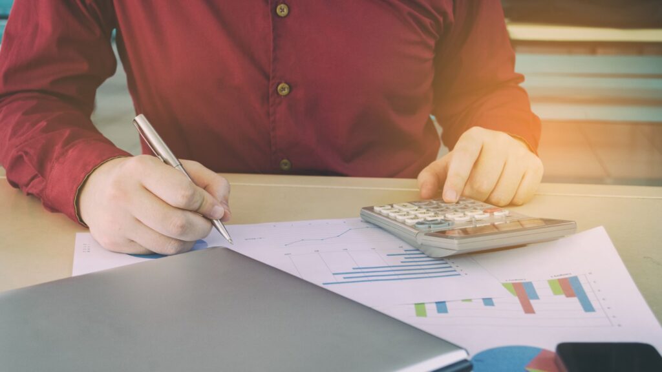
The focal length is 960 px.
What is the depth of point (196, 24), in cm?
90.8
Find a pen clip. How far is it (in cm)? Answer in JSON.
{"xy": [146, 140], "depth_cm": 69.8}
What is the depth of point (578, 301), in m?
0.572
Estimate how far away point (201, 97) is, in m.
0.925
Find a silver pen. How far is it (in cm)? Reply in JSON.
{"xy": [167, 159], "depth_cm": 69.4}
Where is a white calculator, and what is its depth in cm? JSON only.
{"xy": [462, 226], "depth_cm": 66.4}
